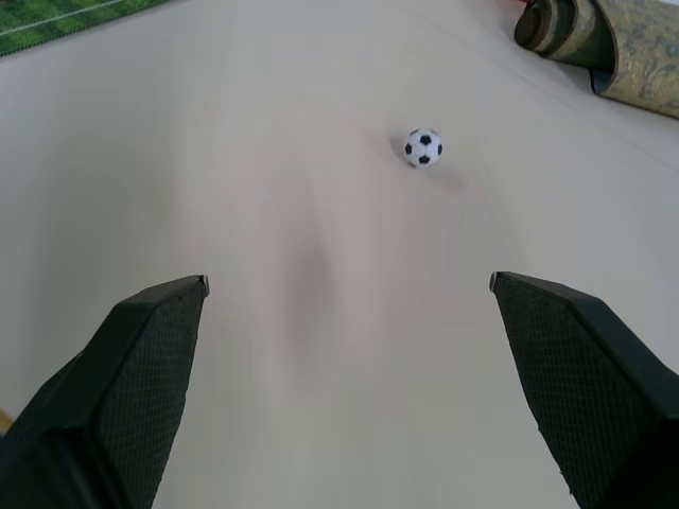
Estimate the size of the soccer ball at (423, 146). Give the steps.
Real span ≈ 2.2 cm
Edge pixels: (423, 129), (423, 167)
Span in the image = 167 − 129 = 38 px
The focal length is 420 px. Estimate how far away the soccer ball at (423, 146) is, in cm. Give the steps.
Distance from the camera = focal length × real span ÷ span in the image = 420 × 2.2 ÷ 38 = 24.3 cm
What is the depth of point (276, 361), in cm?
16.6
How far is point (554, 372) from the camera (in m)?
0.076
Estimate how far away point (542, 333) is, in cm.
8.1
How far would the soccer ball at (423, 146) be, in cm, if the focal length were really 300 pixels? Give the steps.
Distance from the camera = focal length × real span ÷ span in the image = 300 × 2.2 ÷ 38 = 17.4 cm
